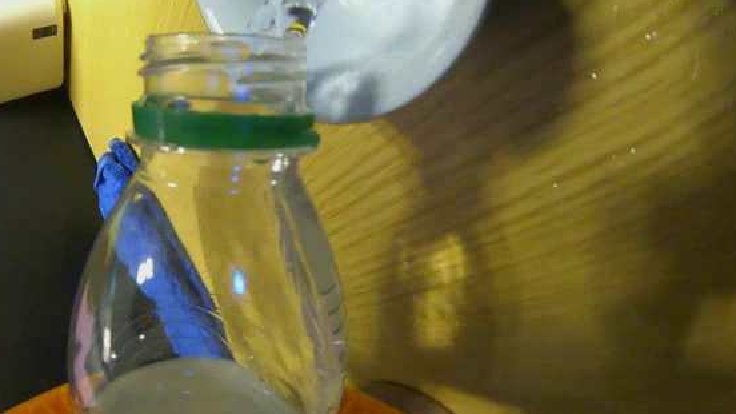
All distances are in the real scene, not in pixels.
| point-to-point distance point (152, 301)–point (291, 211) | 1.2 inches |
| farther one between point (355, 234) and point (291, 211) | Point (355, 234) |
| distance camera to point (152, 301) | 2.6 inches |
